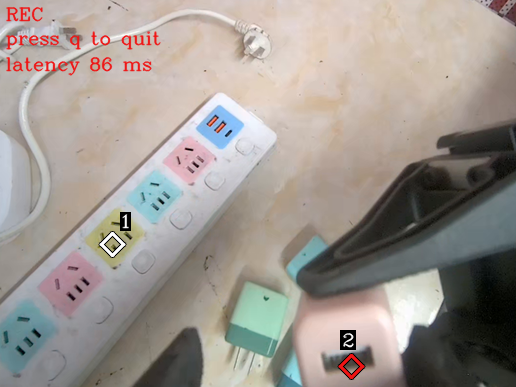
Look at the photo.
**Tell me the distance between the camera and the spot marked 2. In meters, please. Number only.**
0.080

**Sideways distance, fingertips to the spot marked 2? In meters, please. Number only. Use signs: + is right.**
0.012

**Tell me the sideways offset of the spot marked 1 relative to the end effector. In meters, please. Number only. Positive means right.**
-0.153

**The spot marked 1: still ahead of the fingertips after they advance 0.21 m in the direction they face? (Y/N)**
N.

